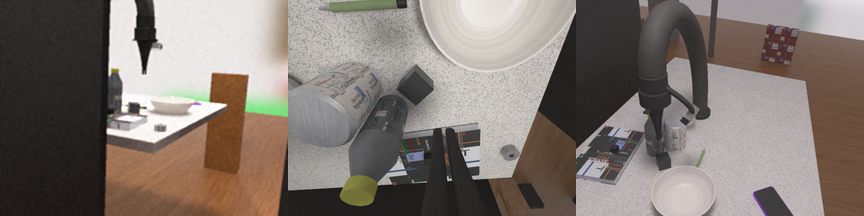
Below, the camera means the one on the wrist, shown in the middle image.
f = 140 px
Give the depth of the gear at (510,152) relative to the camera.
roughly 12.2 inches
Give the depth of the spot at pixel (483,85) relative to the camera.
roughly 9.7 inches
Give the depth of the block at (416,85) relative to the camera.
roughly 7.9 inches
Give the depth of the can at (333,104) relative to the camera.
roughly 5.3 inches
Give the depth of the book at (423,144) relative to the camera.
roughly 11.3 inches
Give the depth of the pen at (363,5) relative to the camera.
roughly 6.9 inches
